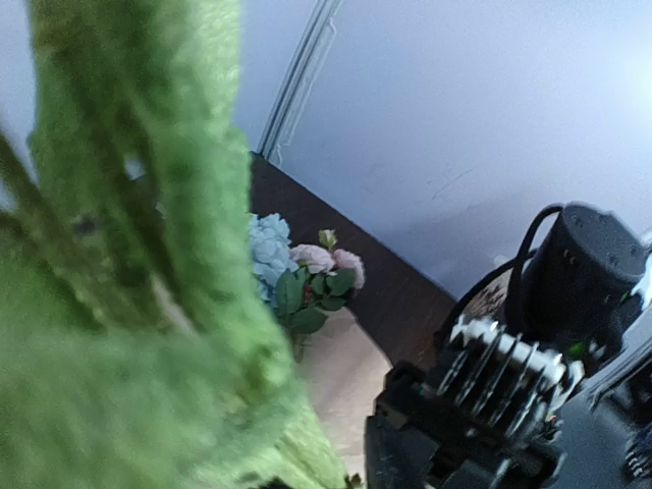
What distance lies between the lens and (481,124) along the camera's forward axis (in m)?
0.577

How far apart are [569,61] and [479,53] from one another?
0.174 meters

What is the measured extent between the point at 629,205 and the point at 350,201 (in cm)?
60.0

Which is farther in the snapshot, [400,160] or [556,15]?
[400,160]

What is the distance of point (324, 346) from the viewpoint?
0.439 meters

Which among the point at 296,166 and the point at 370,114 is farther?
the point at 296,166

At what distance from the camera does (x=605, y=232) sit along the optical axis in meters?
0.138

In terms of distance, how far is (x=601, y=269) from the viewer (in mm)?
122

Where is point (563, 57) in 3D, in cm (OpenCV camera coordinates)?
(41.0, -35.3, 45.1)

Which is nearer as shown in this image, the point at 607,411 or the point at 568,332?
the point at 568,332

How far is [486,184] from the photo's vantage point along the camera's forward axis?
61.3 centimetres

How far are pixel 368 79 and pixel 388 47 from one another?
84 millimetres

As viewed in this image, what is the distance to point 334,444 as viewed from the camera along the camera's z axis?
12.98 inches

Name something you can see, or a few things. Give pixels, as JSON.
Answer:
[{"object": "stem", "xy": [154, 307]}]

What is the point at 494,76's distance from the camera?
53.1 centimetres

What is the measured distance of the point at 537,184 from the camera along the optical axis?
559 millimetres

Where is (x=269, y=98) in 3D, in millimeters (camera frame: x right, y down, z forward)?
(-151, -356, 719)

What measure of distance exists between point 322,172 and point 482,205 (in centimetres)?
37.6
